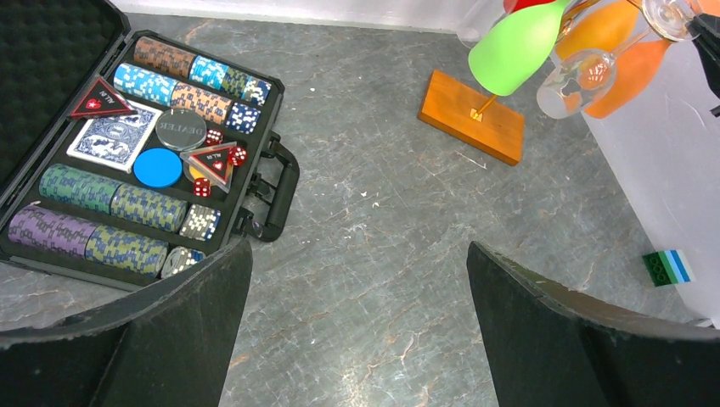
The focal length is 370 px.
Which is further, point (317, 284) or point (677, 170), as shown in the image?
point (677, 170)

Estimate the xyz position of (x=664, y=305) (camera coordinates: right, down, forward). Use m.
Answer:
(0.572, 0.194, 0.695)

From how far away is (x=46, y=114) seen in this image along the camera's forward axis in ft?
1.335

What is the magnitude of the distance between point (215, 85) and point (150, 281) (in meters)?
0.267

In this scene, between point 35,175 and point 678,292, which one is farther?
point 678,292

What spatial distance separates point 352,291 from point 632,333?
45.9 cm

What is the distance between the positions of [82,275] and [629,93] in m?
0.707

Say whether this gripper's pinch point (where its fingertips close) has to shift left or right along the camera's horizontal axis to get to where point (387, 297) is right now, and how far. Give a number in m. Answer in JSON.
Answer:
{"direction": "right", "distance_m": 0.033}

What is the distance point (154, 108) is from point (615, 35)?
654mm

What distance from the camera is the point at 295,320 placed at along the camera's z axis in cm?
46.4

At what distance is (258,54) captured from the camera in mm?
608

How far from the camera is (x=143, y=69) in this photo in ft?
1.500

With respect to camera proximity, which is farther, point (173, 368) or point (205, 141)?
point (205, 141)

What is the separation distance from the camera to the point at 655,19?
14.57 inches

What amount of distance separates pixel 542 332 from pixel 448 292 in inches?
19.00

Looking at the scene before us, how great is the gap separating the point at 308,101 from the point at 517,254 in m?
0.436

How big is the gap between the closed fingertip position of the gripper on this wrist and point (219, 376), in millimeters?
66

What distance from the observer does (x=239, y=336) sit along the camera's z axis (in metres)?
0.436

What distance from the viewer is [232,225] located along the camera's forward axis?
1.420ft

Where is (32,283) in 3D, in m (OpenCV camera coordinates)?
(-0.357, 0.085, 0.389)

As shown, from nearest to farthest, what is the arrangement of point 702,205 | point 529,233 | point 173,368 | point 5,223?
1. point 173,368
2. point 5,223
3. point 529,233
4. point 702,205

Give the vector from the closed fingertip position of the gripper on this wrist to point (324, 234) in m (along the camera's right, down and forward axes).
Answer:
(-0.056, 0.024, 0.373)

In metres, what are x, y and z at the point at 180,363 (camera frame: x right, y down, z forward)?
(-0.046, 0.039, 0.090)

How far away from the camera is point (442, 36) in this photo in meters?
0.790

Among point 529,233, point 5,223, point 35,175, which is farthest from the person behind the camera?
point 529,233

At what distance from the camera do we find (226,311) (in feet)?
0.393

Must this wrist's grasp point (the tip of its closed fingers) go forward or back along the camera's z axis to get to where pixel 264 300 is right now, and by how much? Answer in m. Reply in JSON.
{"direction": "forward", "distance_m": 0.312}
